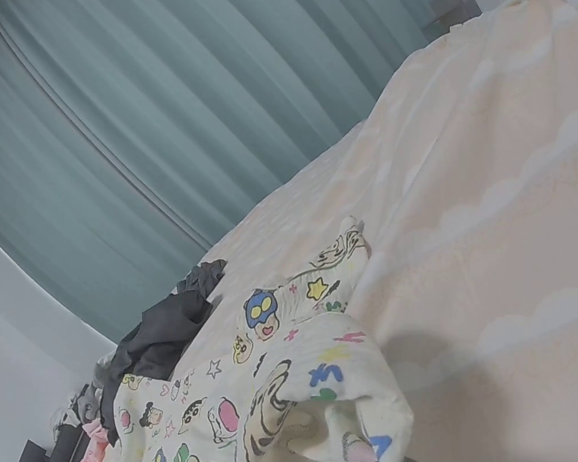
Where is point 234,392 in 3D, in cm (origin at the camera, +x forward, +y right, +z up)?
(25.3, -5.7, -14.2)

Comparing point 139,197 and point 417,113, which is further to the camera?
point 139,197

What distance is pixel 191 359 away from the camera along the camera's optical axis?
481 mm

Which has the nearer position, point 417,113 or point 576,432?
point 576,432

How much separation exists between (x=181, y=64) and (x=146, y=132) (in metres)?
0.395

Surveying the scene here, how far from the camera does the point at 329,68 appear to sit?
1303 mm

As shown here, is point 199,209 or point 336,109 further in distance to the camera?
point 199,209

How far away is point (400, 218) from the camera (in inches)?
6.87

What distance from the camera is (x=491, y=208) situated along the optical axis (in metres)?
0.144

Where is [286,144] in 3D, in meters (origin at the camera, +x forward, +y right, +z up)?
(1.507, -0.024, 0.418)

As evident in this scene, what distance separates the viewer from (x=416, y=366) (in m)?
0.128

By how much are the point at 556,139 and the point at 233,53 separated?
149.7 cm

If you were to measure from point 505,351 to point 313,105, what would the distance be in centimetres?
144.3

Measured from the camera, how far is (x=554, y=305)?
0.293 ft

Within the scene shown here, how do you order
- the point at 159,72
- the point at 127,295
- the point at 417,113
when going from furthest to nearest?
the point at 127,295
the point at 159,72
the point at 417,113

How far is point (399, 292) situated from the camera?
16.7 centimetres

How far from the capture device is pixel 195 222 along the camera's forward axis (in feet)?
6.000

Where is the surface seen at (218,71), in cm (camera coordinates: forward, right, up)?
(140.0, -35.5, 73.8)

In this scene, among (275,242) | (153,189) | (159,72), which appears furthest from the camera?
(153,189)

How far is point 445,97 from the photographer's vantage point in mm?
199

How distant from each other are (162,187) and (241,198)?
0.469 m

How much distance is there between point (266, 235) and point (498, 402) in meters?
0.671

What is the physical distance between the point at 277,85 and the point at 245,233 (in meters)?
0.758
